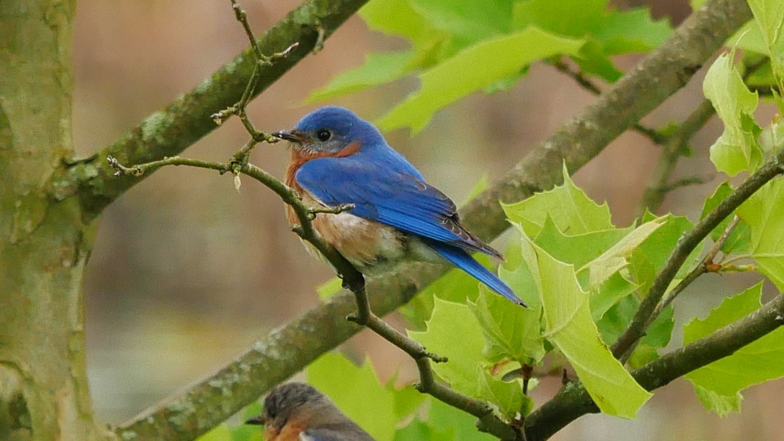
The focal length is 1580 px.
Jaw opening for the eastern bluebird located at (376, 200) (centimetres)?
6.6 cm

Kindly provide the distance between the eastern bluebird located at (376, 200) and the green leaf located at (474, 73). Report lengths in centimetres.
8.8 cm

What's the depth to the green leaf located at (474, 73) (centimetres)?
75.5 cm

